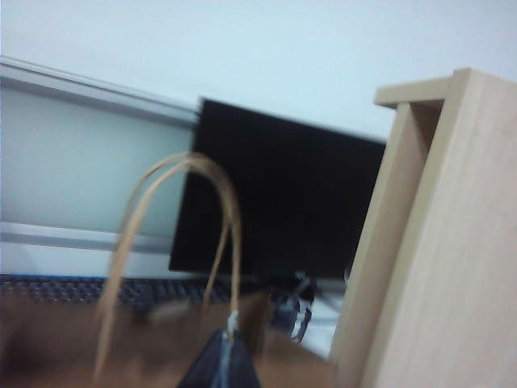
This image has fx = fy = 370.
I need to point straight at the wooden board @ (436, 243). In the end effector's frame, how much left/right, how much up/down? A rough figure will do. 12 centimeters right, 6 centimeters down
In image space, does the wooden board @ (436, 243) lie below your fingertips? no
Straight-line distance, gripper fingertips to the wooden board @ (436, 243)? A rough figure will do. 18 centimeters
